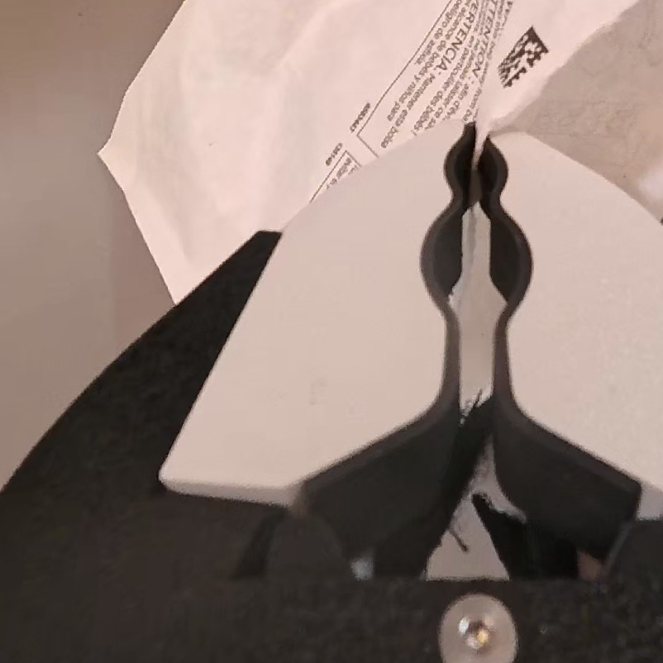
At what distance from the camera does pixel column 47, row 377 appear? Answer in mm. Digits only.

254

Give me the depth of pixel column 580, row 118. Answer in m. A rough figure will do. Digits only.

0.12

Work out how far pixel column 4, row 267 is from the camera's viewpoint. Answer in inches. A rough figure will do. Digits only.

10

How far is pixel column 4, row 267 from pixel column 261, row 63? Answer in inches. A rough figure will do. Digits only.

4

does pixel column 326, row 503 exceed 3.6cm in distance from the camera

Yes.

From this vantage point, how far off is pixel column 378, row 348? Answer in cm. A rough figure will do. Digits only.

8

